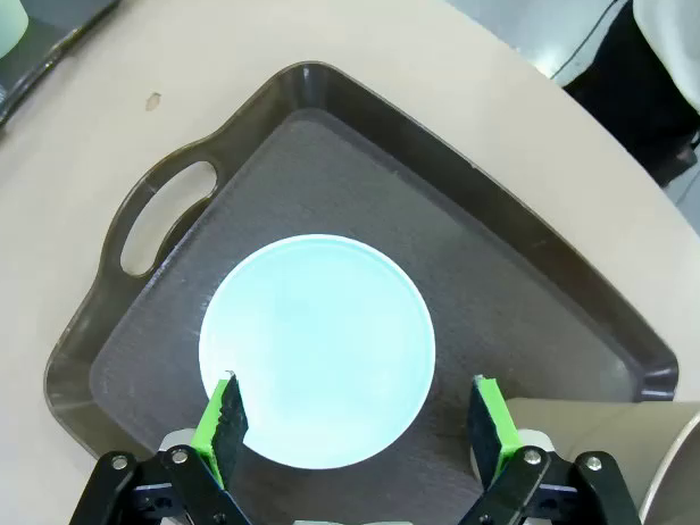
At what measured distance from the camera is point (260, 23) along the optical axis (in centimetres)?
27.8

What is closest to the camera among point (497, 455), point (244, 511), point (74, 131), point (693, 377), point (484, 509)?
point (484, 509)

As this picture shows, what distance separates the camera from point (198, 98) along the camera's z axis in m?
0.261

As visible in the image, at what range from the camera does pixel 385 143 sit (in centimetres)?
26.4

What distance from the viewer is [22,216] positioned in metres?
0.229

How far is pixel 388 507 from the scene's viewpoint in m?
0.228

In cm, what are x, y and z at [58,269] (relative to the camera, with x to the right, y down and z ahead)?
(-19.5, 0.4, 22.8)

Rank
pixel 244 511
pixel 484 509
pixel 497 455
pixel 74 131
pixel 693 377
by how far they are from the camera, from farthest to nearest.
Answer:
pixel 693 377, pixel 74 131, pixel 244 511, pixel 497 455, pixel 484 509

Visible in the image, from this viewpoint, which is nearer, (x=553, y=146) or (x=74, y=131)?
(x=74, y=131)

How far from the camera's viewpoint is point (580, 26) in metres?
1.282

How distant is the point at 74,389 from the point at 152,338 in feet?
0.209

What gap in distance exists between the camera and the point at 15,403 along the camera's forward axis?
0.207m

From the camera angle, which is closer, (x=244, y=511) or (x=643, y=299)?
(x=244, y=511)

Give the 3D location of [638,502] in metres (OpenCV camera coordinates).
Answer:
(0.091, 0.075, 0.091)

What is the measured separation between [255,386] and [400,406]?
0.229 feet

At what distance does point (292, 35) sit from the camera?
11.00 inches

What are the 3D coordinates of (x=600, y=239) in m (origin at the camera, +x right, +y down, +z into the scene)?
(0.199, -0.019, 0.285)

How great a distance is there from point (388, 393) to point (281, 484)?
0.098 metres

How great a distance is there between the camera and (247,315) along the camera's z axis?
0.187 m

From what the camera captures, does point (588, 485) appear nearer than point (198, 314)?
Yes

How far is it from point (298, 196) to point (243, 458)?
0.543 ft

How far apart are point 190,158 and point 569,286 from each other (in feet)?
0.875

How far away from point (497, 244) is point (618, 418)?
15.2cm
